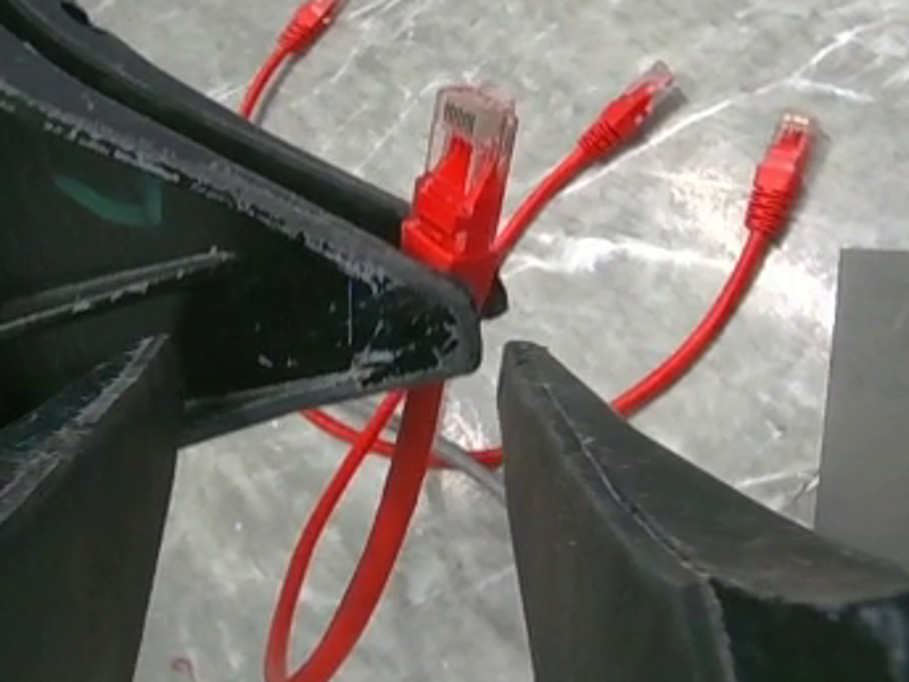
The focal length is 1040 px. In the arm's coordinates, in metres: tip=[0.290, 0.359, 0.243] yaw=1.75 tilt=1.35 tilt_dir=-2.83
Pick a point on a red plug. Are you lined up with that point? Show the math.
Red plug: at (780, 181)
Spot straight below the gripper: (338, 365)
Gap right in the picture ≈ 0.034 m
Gap up in the picture ≈ 0.120 m
Picture right, in the arm's axes = (cos(yaw), sin(yaw)) = (cos(1.75), sin(1.75)) = (-0.178, 0.984)
Picture up, in the arm's axes = (-sin(yaw), cos(yaw)) = (-0.984, -0.178)
Move = gap right * picture right + gap up * picture up = 0.034 * (-0.178, 0.984) + 0.120 * (-0.984, -0.178) = (-0.124, 0.012) m
Goal = tip + move = (0.290, 0.359) + (-0.124, 0.012) = (0.166, 0.371) m
Length of the move = sqrt((-0.124)^2 + 0.012^2) = 0.125 m
Lined up (within 0.02 m)? 0.125 >= 0.02, so no
